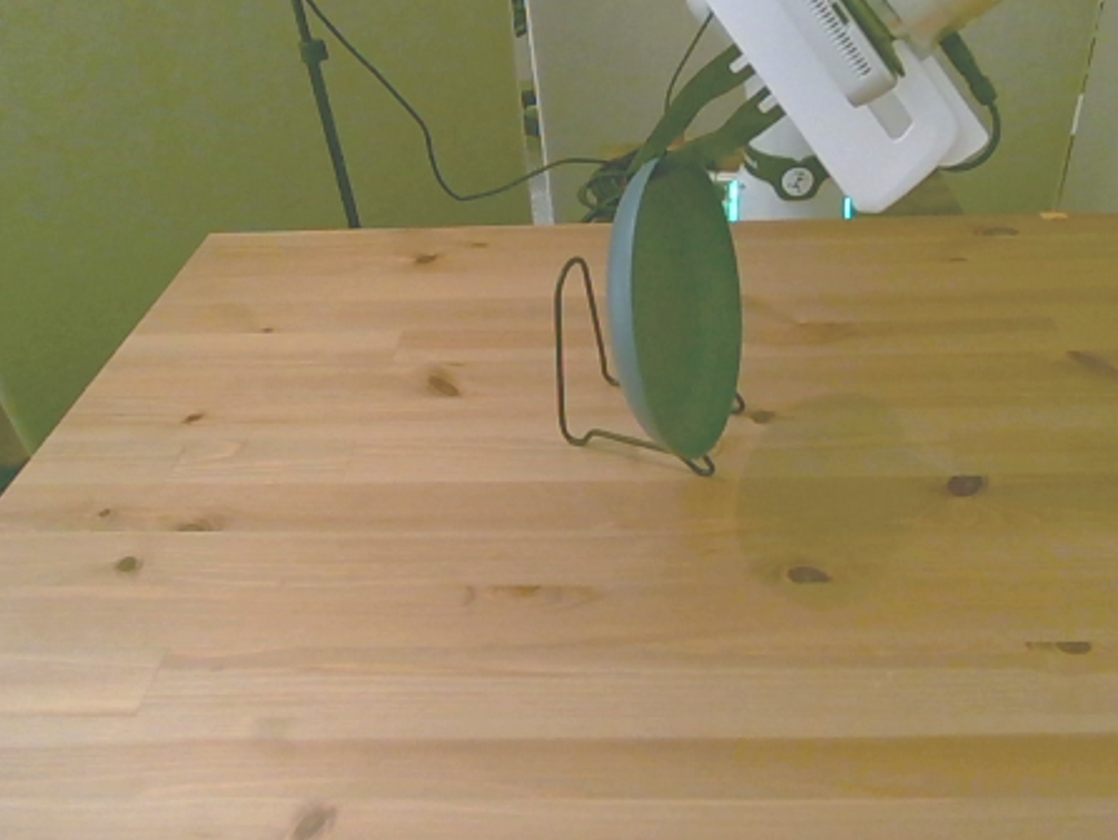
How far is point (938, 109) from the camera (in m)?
0.52
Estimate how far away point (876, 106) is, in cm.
53.2
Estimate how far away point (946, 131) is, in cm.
52.3
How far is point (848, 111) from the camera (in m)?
0.54
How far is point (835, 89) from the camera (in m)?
0.53
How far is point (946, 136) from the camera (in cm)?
52.4
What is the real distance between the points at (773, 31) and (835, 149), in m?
0.07
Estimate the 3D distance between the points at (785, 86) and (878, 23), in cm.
6.0
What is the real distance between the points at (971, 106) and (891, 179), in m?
0.06
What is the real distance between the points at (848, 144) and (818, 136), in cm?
1.7
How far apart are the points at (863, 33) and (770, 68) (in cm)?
5.3
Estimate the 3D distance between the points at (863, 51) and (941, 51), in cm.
4.1
